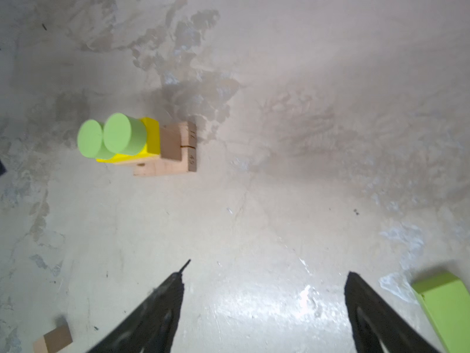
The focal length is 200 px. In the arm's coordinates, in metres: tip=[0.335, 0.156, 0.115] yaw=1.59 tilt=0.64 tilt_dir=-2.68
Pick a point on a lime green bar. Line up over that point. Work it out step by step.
Lime green bar: at (456, 312)
Spot straight below the gripper: (294, 241)
Gap right in the picture ≈ 0.116 m
Gap up in the picture ≈ -0.037 m
Picture right, in the arm's axes = (cos(yaw), sin(yaw)) = (cos(1.59), sin(1.59)) = (-0.019, 1.000)
Picture up, in the arm's axes = (-sin(yaw), cos(yaw)) = (-1.000, -0.019)
Move = gap right × picture right + gap up × picture up = 0.116 × (-0.019, 1.000) + (-0.037) × (-1.000, -0.019) = (0.035, 0.117) m
Goal = tip + move = (0.335, 0.156) + (0.035, 0.117) = (0.370, 0.273) m
Length of the move = √(0.035² + 0.117²) = 0.122 m
Lined up before the move (within 0.02 m)? 0.122 ≥ 0.02, so no
